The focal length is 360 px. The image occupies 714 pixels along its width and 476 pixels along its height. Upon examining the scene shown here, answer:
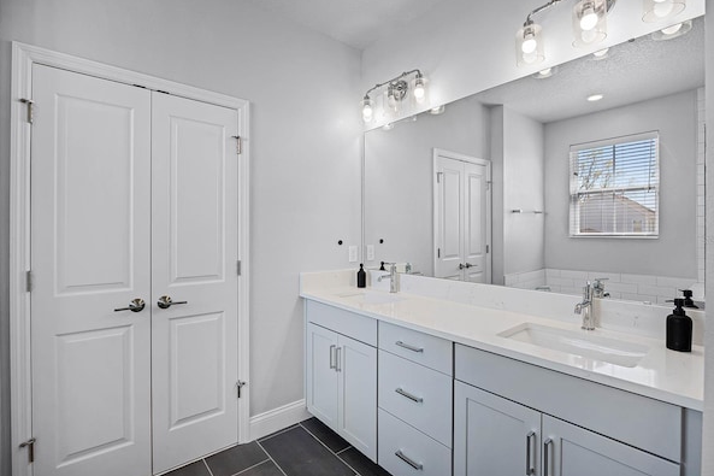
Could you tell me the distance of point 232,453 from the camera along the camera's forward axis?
2111 mm

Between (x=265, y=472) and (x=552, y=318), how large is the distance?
5.56ft

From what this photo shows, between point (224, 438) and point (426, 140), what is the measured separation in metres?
2.23

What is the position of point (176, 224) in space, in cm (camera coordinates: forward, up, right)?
(198, 7, -99)

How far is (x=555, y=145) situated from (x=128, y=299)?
2259mm

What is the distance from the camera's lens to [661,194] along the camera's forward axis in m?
1.42

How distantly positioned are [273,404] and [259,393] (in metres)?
0.14

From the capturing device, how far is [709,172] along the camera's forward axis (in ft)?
2.63

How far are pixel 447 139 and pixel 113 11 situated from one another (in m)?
1.89

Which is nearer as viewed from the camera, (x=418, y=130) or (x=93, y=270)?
(x=93, y=270)

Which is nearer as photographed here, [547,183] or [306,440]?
[547,183]

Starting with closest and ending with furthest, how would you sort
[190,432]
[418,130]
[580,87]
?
1. [580,87]
2. [190,432]
3. [418,130]

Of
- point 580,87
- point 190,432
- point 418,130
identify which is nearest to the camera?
point 580,87

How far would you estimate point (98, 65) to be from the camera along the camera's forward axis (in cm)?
175

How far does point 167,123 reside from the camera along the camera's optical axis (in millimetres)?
1951

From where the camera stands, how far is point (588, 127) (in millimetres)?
1616

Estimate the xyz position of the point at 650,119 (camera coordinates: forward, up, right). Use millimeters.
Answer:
(1442, 475, 1182)

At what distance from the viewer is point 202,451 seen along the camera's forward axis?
207 cm

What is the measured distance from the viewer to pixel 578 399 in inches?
44.3

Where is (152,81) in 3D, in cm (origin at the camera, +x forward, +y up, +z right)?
(191, 83, -108)

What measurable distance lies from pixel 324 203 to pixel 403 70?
1069 mm

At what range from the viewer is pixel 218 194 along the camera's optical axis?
83.6 inches

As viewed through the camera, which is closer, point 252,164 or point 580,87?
point 580,87
